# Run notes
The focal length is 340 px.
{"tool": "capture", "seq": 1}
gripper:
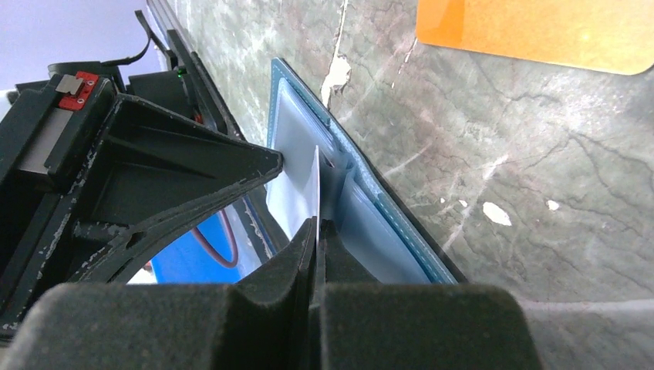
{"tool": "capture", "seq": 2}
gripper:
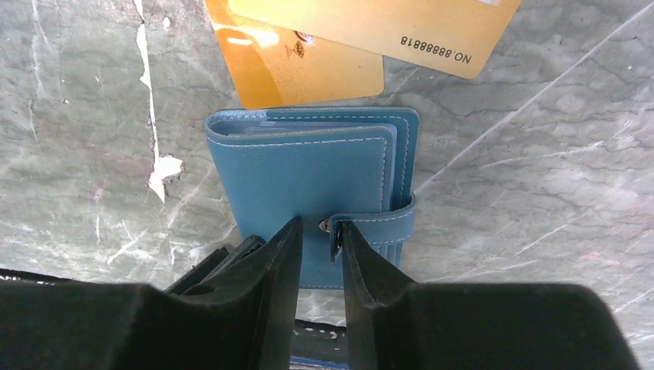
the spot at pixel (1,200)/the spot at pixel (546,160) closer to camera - the spot at pixel (546,160)
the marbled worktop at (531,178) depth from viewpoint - 14.7 centimetres
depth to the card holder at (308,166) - 12.8 centimetres
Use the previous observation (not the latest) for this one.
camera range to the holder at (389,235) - 12.6 centimetres
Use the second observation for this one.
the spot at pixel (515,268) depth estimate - 19.3 centimetres
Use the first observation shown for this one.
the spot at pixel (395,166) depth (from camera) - 12.0 centimetres
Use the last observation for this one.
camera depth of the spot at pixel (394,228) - 14.7 centimetres
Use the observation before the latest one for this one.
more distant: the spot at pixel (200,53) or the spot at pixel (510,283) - the spot at pixel (200,53)
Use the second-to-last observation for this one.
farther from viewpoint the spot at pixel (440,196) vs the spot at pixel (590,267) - the spot at pixel (440,196)
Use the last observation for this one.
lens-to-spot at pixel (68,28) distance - 11.2 centimetres
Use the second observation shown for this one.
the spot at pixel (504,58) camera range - 11.2 centimetres
